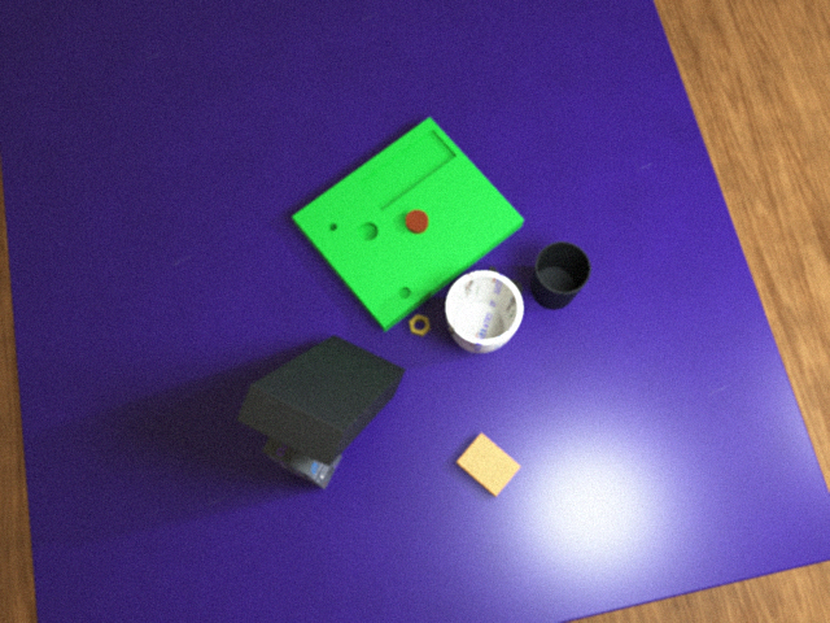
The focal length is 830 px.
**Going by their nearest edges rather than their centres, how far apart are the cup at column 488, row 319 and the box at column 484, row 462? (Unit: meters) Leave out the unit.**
0.08

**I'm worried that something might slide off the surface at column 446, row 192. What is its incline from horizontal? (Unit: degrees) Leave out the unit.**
0

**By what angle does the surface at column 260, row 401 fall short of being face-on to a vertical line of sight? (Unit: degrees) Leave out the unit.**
29

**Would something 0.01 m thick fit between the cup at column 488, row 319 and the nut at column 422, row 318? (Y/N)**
Y.

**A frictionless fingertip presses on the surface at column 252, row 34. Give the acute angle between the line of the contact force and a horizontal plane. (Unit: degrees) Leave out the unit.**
90

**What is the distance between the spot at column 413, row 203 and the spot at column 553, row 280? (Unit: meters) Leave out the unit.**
0.17

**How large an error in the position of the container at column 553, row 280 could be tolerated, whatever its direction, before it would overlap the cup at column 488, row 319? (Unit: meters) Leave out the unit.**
0.03

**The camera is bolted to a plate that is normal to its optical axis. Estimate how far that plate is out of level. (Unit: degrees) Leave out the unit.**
17

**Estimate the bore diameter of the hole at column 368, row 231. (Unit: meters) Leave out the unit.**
0.02

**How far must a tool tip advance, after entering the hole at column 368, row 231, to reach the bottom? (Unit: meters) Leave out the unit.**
0.01

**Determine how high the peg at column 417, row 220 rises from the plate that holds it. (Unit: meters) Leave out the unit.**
0.01

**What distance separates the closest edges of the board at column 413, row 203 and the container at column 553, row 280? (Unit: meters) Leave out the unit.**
0.05

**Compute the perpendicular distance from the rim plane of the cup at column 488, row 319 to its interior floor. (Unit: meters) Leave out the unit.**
0.07

